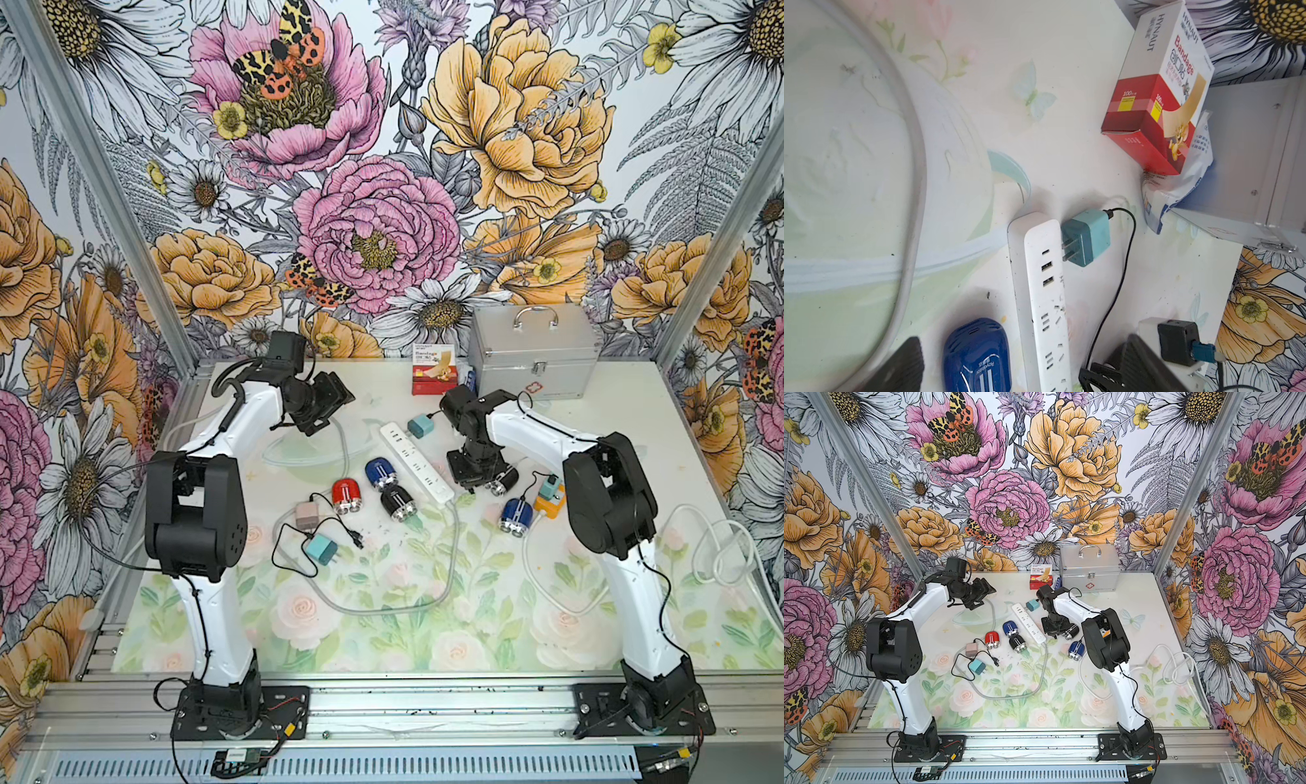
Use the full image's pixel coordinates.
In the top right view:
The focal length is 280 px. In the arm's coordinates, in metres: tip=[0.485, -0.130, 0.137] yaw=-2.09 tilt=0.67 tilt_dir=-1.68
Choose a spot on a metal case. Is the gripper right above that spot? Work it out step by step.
Metal case: at (1279, 163)
Going straight down, the gripper lands at: (921, 240)
Error right in the picture ≈ 0.338 m
Error up in the picture ≈ 0.037 m
Picture right, in the arm's axes = (cos(yaw), sin(yaw)) = (cos(-2.09), sin(-2.09)) = (-0.496, -0.868)
Picture up, in the arm's axes = (-sin(yaw), cos(yaw)) = (0.868, -0.496)
Move = error right × picture right + error up × picture up = 0.338 × (-0.496, -0.868) + 0.037 × (0.868, -0.496) = (-0.136, -0.312) m
New position = tip + move = (0.485, -0.130) + (-0.136, -0.312) = (0.349, -0.442) m
Distance to move = √((-0.136)² + (-0.312)²) = 0.340 m
Lined up (within 0.02 m)? 0.340 ≥ 0.02, so no
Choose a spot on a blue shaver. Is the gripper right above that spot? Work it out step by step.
Blue shaver: at (978, 368)
Going straight down, the gripper lands at: (921, 240)
Error right in the picture ≈ 0.024 m
Error up in the picture ≈ -0.090 m
Picture right, in the arm's axes = (cos(yaw), sin(yaw)) = (cos(-2.09), sin(-2.09)) = (-0.496, -0.868)
Picture up, in the arm's axes = (-sin(yaw), cos(yaw)) = (0.868, -0.496)
Move = error right × picture right + error up × picture up = 0.024 × (-0.496, -0.868) + (-0.090) × (0.868, -0.496) = (-0.090, 0.024) m
New position = tip + move = (0.485, -0.130) + (-0.090, 0.024) = (0.395, -0.106) m
Distance to move = √((-0.090)² + 0.024²) = 0.093 m
Lined up (within 0.02 m)? 0.093 ≥ 0.02, so no
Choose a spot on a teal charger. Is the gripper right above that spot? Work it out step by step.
Teal charger: at (1085, 237)
Going straight down, the gripper lands at: (921, 240)
Error right in the picture ≈ 0.145 m
Error up in the picture ≈ -0.023 m
Picture right, in the arm's axes = (cos(yaw), sin(yaw)) = (cos(-2.09), sin(-2.09)) = (-0.496, -0.868)
Picture up, in the arm's axes = (-sin(yaw), cos(yaw)) = (0.868, -0.496)
Move = error right × picture right + error up × picture up = 0.145 × (-0.496, -0.868) + (-0.023) × (0.868, -0.496) = (-0.092, -0.114) m
New position = tip + move = (0.485, -0.130) + (-0.092, -0.114) = (0.393, -0.244) m
Distance to move = √((-0.092)² + (-0.114)²) = 0.146 m
Lined up (within 0.02 m)? 0.146 ≥ 0.02, so no
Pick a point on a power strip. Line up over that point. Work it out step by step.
Power strip: at (1041, 300)
Going straight down, the gripper lands at: (921, 240)
Error right in the picture ≈ 0.090 m
Error up in the picture ≈ -0.066 m
Picture right, in the arm's axes = (cos(yaw), sin(yaw)) = (cos(-2.09), sin(-2.09)) = (-0.496, -0.868)
Picture up, in the arm's axes = (-sin(yaw), cos(yaw)) = (0.868, -0.496)
Move = error right × picture right + error up × picture up = 0.090 × (-0.496, -0.868) + (-0.066) × (0.868, -0.496) = (-0.102, -0.045) m
New position = tip + move = (0.485, -0.130) + (-0.102, -0.045) = (0.383, -0.175) m
Distance to move = √((-0.102)² + (-0.045)²) = 0.111 m
Already lined up (within 0.02 m)? 0.111 ≥ 0.02, so no
